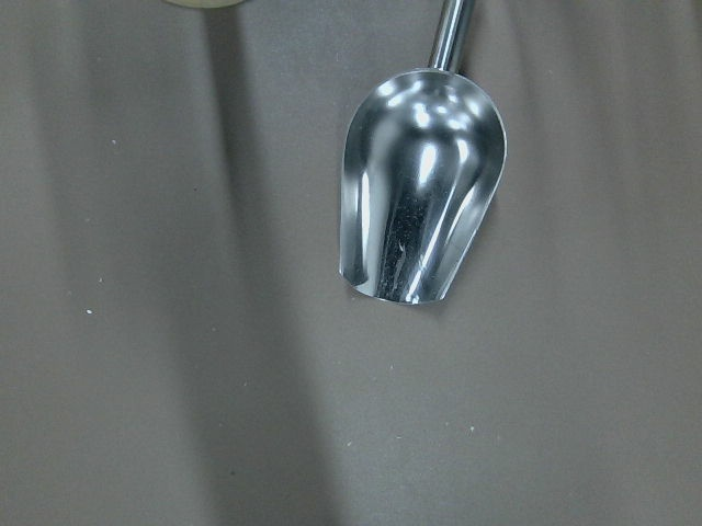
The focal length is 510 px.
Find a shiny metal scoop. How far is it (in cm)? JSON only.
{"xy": [425, 152], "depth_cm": 31.7}
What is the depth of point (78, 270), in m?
0.350
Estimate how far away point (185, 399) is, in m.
0.350
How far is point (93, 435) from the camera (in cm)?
35.2
